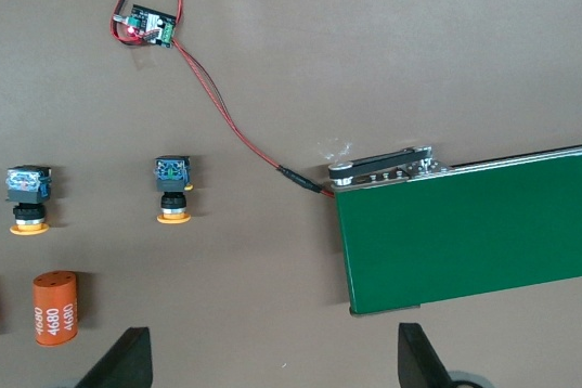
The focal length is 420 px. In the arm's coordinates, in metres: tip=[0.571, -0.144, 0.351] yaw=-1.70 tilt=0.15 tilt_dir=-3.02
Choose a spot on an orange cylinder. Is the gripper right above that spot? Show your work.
Orange cylinder: pixel (53, 287)
Going straight down, the gripper lands at: (284, 160)
Gap right in the picture ~ -0.278 m
Gap up in the picture ~ -0.139 m
Picture right, in the arm's axes = (cos(yaw), sin(yaw)) = (cos(-1.70), sin(-1.70)) = (-0.129, -0.992)
Picture up, in the arm's axes = (-sin(yaw), cos(yaw)) = (0.992, -0.129)
Move = gap right * picture right + gap up * picture up = -0.278 * (-0.129, -0.992) + (-0.139) * (0.992, -0.129) = (-0.102, 0.294) m
Goal = tip + move = (0.571, -0.144) + (-0.102, 0.294) = (0.469, 0.150) m
Distance to move = sqrt((-0.102)**2 + 0.294**2) = 0.311 m
Lined up (within 0.02 m)? 0.311 >= 0.02, so no
